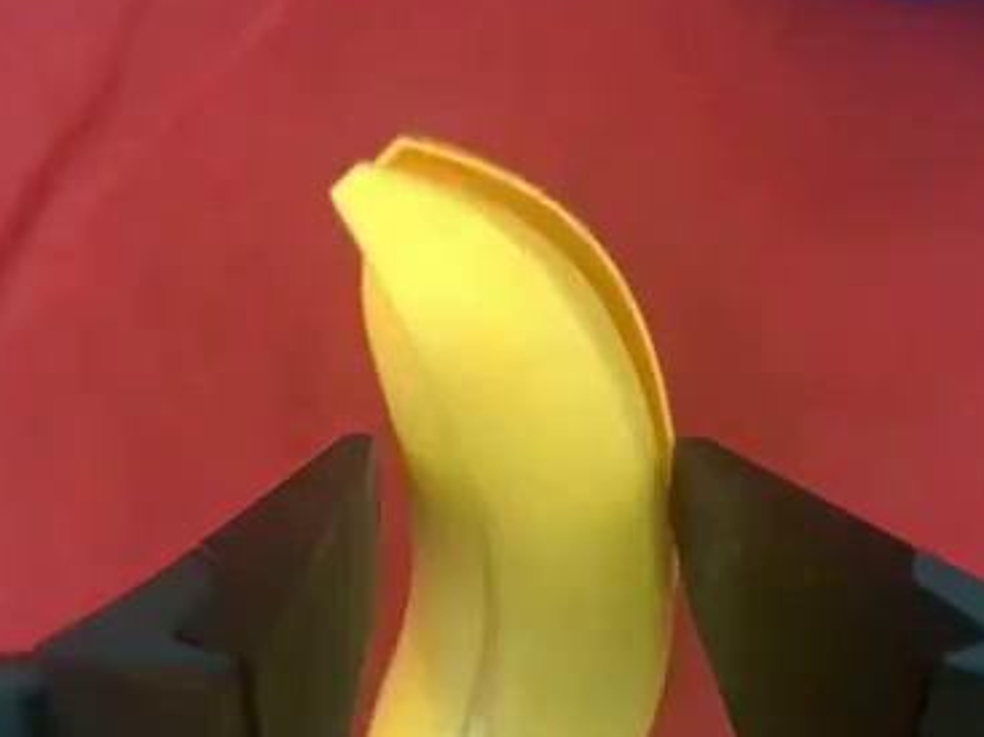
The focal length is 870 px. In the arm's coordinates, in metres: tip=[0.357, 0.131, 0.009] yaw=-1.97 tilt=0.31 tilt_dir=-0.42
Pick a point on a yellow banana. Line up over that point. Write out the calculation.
Yellow banana: at (502, 531)
Going straight down, the gripper lands at: (544, 483)
Gap right in the picture ≈ -0.005 m
Gap up in the picture ≈ -0.006 m
Picture right, in the arm's axes = (cos(yaw), sin(yaw)) = (cos(-1.97), sin(-1.97)) = (-0.389, -0.921)
Picture up, in the arm's axes = (-sin(yaw), cos(yaw)) = (0.921, -0.389)
Move = gap right * picture right + gap up * picture up = -0.005 * (-0.389, -0.921) + (-0.006) * (0.921, -0.389) = (-0.004, 0.007) m
Goal = tip + move = (0.357, 0.131) + (-0.004, 0.007) = (0.353, 0.138) m
Length of the move = sqrt((-0.004)^2 + 0.007^2) = 0.008 m
Lined up to begin with (within 0.02 m)? 0.008 < 0.02, so yes
